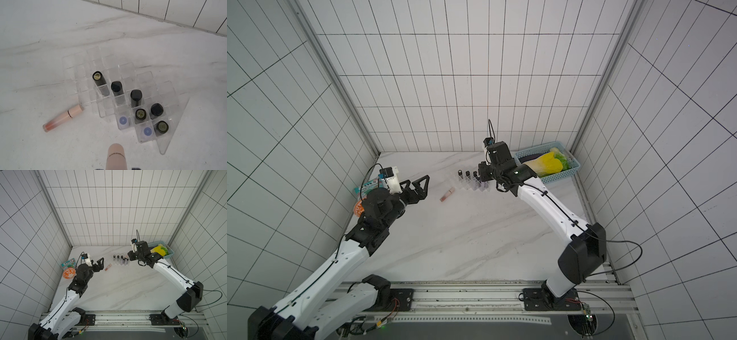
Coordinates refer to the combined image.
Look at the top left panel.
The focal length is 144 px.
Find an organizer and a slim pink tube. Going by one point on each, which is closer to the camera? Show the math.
Organizer: pixel (166, 141), depth ≈ 29.2 cm
Slim pink tube: pixel (63, 117), depth ≈ 32.2 cm
Depths: 29.2 < 32.2
Closer to the camera: organizer
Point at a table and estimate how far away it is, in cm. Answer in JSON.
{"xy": [5, 166], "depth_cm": 31.8}
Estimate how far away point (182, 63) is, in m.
0.34
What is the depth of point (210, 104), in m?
0.30
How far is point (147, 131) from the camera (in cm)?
22.6
